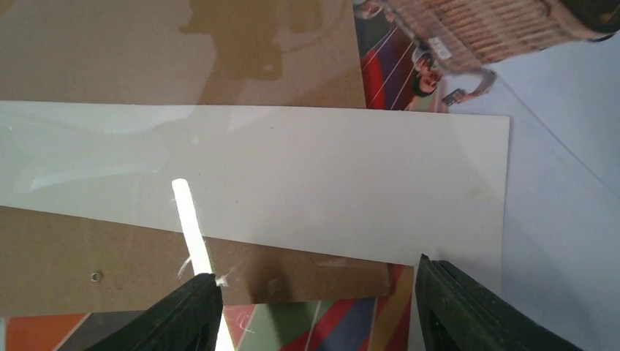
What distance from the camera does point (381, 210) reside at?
0.10 meters

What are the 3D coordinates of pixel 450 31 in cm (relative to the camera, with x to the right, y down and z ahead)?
(5.0, -5.3, 11.1)

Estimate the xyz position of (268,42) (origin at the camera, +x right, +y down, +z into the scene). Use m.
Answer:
(-0.017, -0.054, 0.125)

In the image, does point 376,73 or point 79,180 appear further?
point 79,180

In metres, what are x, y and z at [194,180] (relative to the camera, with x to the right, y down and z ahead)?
(-0.045, 0.001, 0.122)

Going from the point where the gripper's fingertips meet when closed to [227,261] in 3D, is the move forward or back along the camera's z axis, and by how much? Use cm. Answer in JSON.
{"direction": "forward", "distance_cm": 1.8}

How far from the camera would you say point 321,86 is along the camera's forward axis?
116 mm

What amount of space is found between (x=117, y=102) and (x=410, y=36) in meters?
0.13

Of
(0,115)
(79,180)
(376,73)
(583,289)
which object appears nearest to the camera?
(583,289)

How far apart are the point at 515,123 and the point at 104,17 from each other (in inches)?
7.32

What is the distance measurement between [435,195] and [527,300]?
1.56 inches

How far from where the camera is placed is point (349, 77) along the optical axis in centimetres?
11.4

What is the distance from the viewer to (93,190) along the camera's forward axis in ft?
0.44

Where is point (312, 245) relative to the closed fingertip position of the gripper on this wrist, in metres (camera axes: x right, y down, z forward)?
(-0.002, -0.011, 0.011)

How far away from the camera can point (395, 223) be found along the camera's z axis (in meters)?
0.10

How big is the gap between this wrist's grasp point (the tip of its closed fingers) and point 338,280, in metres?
0.01

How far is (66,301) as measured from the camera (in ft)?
0.42

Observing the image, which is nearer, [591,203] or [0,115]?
[591,203]

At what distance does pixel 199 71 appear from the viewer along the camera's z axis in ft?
0.43

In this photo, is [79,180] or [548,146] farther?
[79,180]

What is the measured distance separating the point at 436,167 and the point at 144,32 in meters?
0.14

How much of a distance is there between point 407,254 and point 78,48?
0.584 ft

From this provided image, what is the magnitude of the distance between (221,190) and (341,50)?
6.9 centimetres

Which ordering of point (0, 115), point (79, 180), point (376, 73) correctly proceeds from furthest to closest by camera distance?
point (0, 115), point (79, 180), point (376, 73)

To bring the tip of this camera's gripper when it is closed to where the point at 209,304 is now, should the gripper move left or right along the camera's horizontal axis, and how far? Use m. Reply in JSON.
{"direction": "left", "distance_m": 0.030}

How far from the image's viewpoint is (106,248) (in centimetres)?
12.7

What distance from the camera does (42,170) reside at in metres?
0.14
